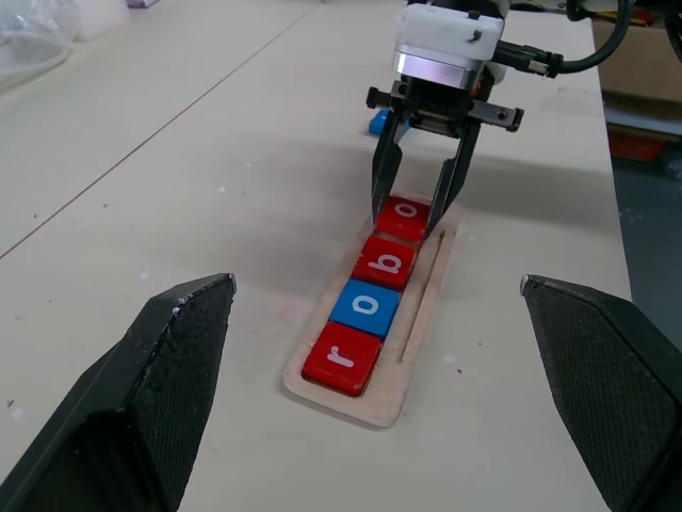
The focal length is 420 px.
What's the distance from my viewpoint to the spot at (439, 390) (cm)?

~20.0 centimeters

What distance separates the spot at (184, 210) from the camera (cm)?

~28.3 centimeters

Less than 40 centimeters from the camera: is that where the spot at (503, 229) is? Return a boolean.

true

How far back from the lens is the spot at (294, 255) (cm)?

~25.4 centimeters

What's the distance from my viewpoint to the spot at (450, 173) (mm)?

~254 millimeters

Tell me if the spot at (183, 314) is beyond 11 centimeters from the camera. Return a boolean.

false

